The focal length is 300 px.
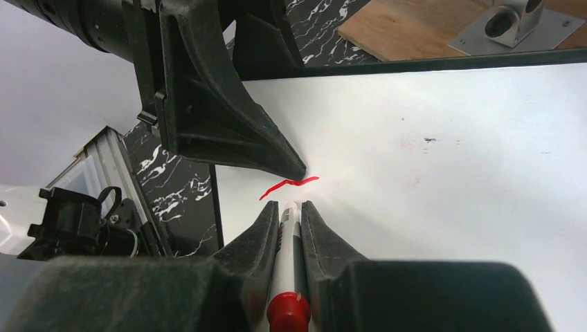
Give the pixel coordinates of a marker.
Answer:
(286, 239)

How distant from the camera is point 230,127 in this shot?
166mm

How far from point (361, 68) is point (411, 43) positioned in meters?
0.314

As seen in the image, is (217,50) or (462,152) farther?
(462,152)

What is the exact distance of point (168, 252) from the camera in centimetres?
42.9

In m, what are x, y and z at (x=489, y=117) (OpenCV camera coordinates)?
(0.092, -0.024, 0.140)

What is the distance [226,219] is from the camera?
234 mm

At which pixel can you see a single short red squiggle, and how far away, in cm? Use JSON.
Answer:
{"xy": [277, 187], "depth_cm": 20.5}

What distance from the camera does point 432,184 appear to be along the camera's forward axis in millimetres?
158

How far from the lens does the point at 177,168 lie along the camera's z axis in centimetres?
50.5

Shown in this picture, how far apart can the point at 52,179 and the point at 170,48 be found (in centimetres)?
71.2

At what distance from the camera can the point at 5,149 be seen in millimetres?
561

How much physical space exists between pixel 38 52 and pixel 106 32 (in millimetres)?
512

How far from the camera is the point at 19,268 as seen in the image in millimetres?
546

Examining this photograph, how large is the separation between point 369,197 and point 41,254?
37.6 cm

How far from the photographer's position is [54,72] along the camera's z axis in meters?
0.532

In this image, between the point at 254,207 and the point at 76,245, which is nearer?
the point at 254,207

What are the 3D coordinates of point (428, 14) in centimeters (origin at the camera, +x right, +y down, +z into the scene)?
(19.5, -22.4, 43.0)

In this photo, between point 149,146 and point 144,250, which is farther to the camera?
point 149,146
